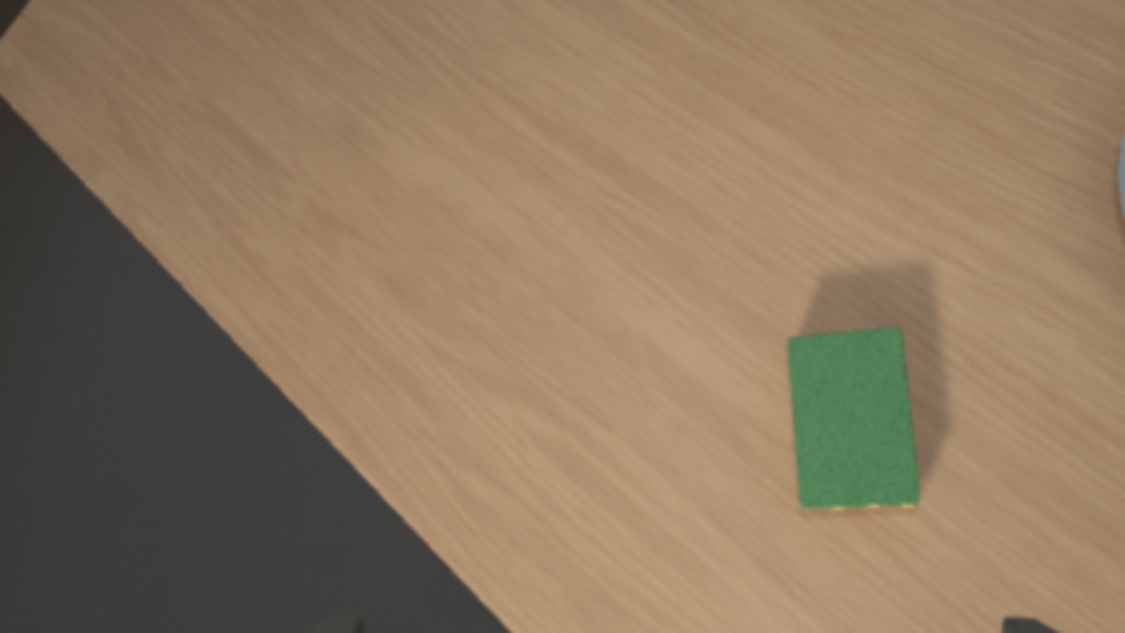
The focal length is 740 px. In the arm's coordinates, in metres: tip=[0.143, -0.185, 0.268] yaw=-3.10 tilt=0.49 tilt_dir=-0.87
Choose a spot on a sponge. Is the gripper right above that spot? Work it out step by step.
Sponge: pixel (852, 420)
Where the gripper would land: (819, 547)
Offset right in the image ~ 0.021 m
Offset up in the image ~ 0.065 m
Image right, in the arm's axes = (cos(yaw), sin(yaw)) = (cos(-3.10), sin(-3.10)) = (-0.999, -0.042)
Image up, in the arm's axes = (-sin(yaw), cos(yaw)) = (0.042, -0.999)
Move = offset right * image right + offset up * image up = 0.021 * (-0.999, -0.042) + 0.065 * (0.042, -0.999) = (-0.018, -0.066) m
Goal = tip + move = (0.143, -0.185) + (-0.018, -0.066) = (0.125, -0.251) m
Length of the move = sqrt((-0.018)**2 + (-0.066)**2) = 0.068 m
Lined up (within 0.02 m)? 0.068 >= 0.02, so no
